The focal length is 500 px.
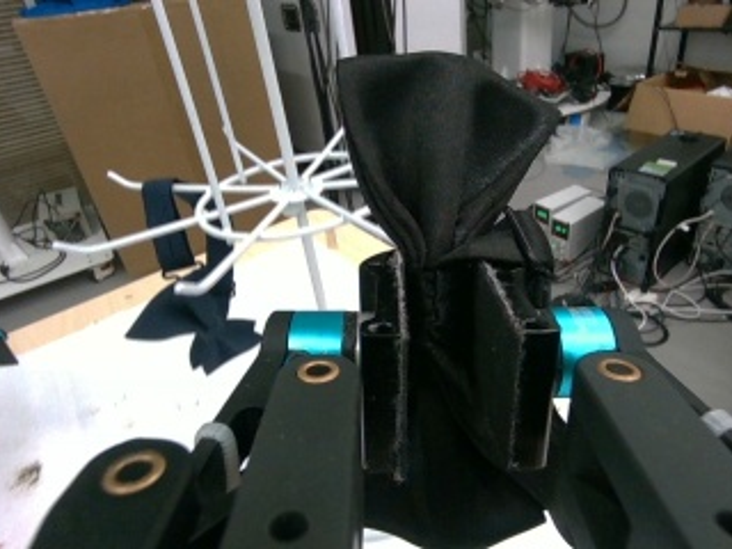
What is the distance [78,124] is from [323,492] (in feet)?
6.393

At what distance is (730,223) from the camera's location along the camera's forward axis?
1358 mm

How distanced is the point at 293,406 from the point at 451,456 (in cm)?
3.7

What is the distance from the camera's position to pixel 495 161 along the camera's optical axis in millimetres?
91

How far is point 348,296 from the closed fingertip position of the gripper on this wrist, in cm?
41.0

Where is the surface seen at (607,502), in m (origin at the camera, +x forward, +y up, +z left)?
(0.063, -0.029, -0.031)

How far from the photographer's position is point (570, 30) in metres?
3.066

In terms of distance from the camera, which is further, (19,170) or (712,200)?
(19,170)

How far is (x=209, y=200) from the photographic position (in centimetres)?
25.9

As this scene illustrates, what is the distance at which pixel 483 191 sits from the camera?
9.1 centimetres

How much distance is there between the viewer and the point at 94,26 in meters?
1.569

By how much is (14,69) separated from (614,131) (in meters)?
2.810

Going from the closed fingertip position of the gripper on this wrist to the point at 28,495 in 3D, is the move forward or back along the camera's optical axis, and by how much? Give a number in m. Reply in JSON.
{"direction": "forward", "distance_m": 0.255}

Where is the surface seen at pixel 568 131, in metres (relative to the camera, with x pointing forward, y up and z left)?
(2.485, 0.729, -1.033)

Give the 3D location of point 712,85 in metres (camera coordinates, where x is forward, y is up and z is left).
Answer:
(2.157, 0.850, -1.561)

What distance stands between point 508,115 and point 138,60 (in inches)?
74.42

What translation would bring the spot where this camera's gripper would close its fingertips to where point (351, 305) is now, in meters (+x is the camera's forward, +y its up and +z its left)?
(0.395, -0.025, 0.028)

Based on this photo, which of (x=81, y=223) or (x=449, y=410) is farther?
(x=81, y=223)

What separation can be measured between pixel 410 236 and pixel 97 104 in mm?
1901

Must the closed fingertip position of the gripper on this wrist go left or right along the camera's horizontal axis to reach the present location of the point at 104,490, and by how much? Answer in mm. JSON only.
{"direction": "left", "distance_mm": 41}

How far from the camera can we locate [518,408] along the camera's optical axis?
7.6 cm

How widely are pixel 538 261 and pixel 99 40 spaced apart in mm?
1884

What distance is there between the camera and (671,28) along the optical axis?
243.9 cm

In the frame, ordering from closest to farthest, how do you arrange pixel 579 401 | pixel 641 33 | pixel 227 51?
1. pixel 579 401
2. pixel 227 51
3. pixel 641 33

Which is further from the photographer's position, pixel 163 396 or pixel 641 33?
pixel 641 33

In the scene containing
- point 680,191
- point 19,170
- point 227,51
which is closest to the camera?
point 680,191

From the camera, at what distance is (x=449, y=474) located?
0.084 metres
